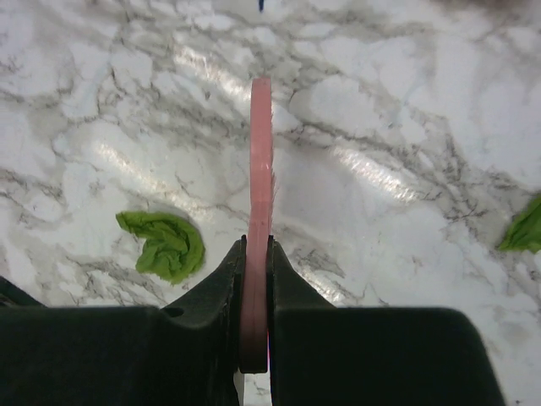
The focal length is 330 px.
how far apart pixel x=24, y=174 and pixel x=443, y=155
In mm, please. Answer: roughly 397 millimetres
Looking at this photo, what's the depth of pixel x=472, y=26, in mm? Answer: roughly 271 millimetres
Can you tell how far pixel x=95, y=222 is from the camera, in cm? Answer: roughly 32.6 centimetres
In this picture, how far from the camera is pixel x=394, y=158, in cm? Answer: roughly 29.2 centimetres
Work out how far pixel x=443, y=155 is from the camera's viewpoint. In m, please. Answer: roughly 0.287 metres
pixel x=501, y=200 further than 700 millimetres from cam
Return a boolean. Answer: false
